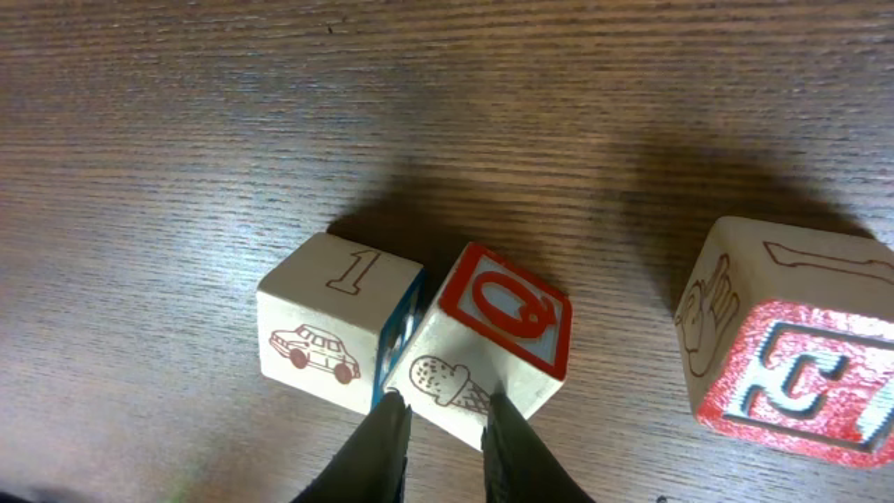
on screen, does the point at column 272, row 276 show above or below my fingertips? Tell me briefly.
The point at column 272, row 276 appears above the fingertips in the picture.
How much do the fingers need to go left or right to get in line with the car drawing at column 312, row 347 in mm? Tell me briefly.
About 30 mm left, I think.
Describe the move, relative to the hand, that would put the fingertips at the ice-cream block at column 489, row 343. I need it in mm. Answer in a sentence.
Shift 9 mm right, 18 mm up and 1 mm forward.
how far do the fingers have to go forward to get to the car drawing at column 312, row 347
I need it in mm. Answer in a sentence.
The car drawing at column 312, row 347 is 13 mm ahead.
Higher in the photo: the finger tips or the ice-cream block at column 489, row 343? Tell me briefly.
The ice-cream block at column 489, row 343 is higher in the photo.
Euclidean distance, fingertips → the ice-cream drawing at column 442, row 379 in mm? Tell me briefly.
approx 8 mm
